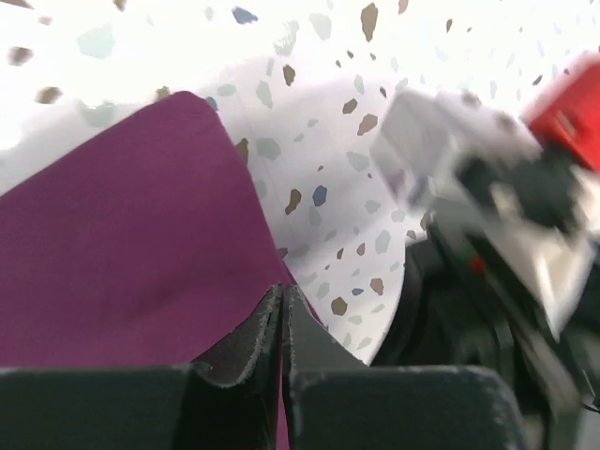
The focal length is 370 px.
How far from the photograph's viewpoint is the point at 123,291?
185 millimetres

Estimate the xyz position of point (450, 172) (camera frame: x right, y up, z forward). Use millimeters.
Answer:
(34, 13, 86)

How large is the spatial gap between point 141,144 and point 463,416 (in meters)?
0.180

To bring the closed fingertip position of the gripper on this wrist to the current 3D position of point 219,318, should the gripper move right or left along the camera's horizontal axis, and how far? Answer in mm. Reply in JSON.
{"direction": "left", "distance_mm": 41}

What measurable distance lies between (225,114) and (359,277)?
17.1cm

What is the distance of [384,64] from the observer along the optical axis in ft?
0.886

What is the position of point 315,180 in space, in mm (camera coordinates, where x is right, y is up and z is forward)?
(7, 35, 269)

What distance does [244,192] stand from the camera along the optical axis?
0.201 meters

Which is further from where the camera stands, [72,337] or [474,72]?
[474,72]

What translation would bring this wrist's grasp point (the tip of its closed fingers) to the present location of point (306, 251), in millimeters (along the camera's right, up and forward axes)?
(8, 6, 133)

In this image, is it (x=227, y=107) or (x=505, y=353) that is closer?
(x=505, y=353)

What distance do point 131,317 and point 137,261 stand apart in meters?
0.031

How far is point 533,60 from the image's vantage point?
341 mm

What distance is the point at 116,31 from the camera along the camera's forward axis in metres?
0.192

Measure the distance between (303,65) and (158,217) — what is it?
0.456ft

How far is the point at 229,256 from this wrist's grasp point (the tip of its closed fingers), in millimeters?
68

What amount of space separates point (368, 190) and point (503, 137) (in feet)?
0.679

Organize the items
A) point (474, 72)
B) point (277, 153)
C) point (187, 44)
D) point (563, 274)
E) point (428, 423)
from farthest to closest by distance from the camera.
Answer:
point (474, 72) > point (277, 153) > point (187, 44) > point (563, 274) > point (428, 423)

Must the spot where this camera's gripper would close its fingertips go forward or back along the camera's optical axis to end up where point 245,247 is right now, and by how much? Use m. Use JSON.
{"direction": "forward", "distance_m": 0.060}

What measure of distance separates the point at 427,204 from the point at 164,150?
136 mm

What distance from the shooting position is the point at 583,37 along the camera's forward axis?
365 millimetres

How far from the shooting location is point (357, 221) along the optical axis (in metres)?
0.296

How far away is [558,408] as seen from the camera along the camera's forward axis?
0.343 feet

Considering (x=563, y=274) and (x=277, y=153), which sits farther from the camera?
(x=277, y=153)

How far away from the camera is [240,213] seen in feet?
0.666

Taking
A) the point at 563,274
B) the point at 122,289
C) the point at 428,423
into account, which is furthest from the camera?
the point at 122,289

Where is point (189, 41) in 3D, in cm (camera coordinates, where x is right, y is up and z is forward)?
(-6.7, 10.7, 20.9)
